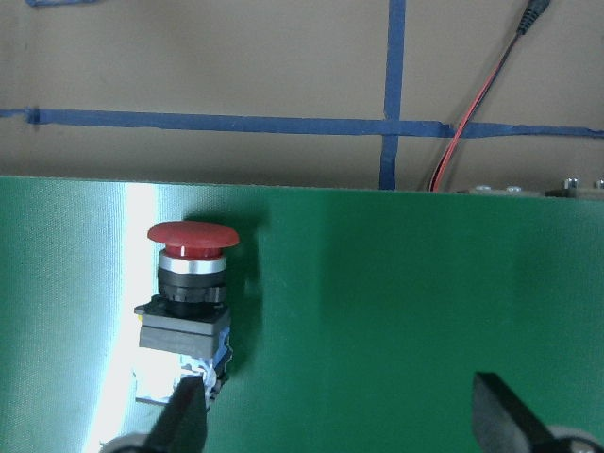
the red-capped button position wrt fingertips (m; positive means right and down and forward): [-0.062, -0.048, 0.039]
